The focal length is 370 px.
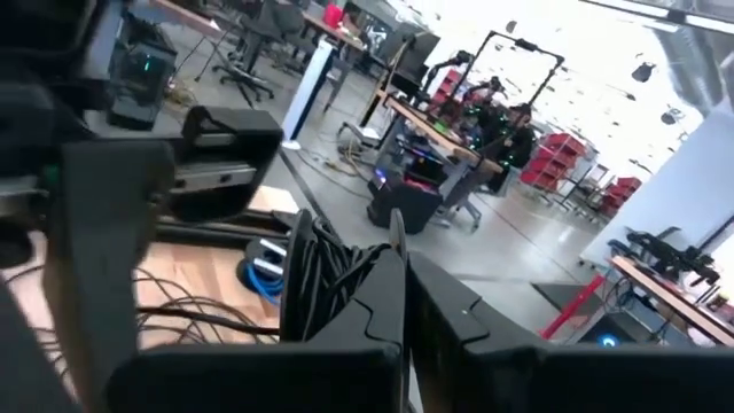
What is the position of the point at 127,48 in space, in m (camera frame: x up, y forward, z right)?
(0.817, 1.931, -1.254)

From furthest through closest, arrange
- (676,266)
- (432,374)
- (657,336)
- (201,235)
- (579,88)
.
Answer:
(579,88)
(676,266)
(657,336)
(201,235)
(432,374)

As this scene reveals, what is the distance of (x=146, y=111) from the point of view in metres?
2.171

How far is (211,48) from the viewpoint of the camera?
3952 mm

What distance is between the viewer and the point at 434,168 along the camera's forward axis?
3245 mm

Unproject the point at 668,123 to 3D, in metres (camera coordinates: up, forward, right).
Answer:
(1.023, 4.658, 3.851)

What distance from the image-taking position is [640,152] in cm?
482.9

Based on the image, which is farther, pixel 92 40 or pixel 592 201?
pixel 592 201

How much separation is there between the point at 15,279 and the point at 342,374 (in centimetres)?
40.5

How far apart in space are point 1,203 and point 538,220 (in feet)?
19.123

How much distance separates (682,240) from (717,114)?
5.050ft

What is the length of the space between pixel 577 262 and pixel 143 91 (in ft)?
16.246

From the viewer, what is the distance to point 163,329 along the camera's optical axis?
0.338 meters

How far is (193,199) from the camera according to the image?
16.5 cm

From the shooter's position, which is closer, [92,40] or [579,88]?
[92,40]

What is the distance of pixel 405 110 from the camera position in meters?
3.380

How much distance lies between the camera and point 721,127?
4.060m
